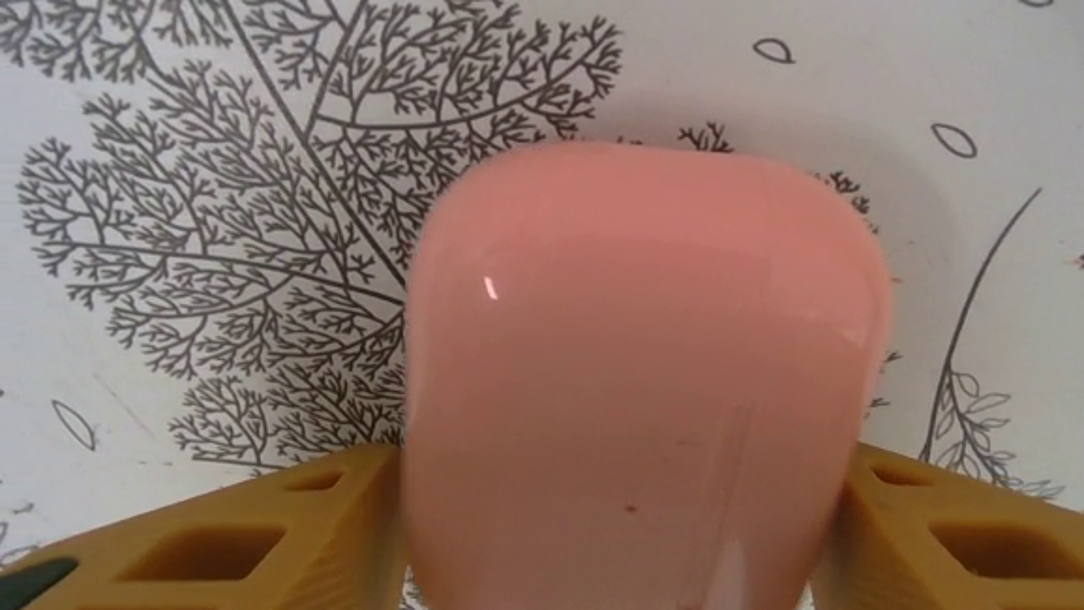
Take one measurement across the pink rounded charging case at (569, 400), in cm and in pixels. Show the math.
Physical span ≈ 4.4 cm
Edges: (407, 396), (864, 410)
Span in the image = √((864 - 407)² + (410 - 396)²) = 457 px
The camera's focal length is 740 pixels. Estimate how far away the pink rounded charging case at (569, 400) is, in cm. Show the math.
Distance from the camera = focal length · physical span / span in the image = 740 · 4.4 / 457 = 7.1 cm
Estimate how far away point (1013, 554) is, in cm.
7.1
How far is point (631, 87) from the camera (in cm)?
7.3
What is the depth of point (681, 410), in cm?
6.8
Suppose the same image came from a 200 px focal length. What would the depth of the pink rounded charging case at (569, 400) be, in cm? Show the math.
Distance from the camera = focal length · physical span / span in the image = 200 · 4.4 / 457 = 1.9 cm
